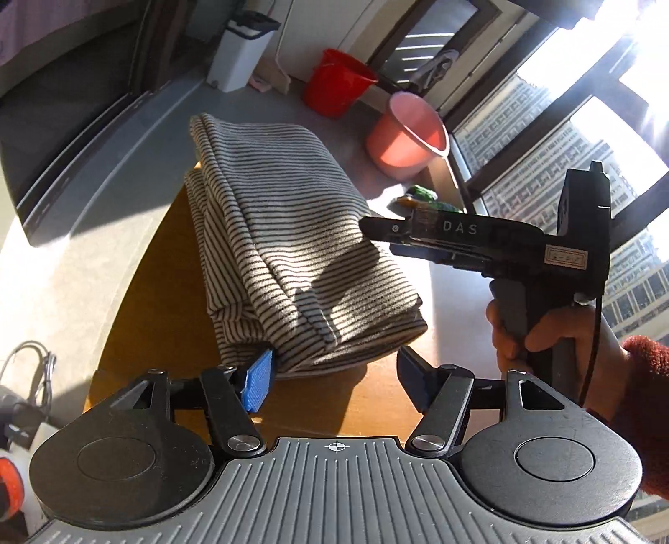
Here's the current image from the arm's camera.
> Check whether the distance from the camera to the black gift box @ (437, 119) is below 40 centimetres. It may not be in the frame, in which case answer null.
null
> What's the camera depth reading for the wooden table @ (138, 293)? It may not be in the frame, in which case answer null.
About 18.4 centimetres.
